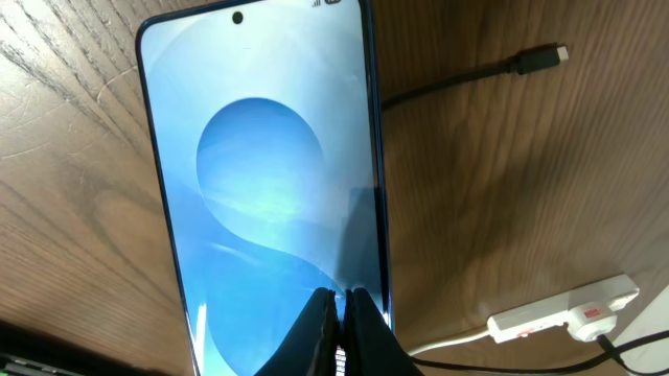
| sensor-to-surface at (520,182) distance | 0.28 m. |
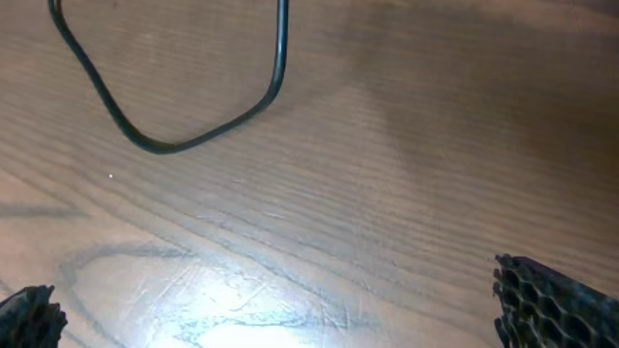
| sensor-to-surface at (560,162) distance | 0.25 m. |
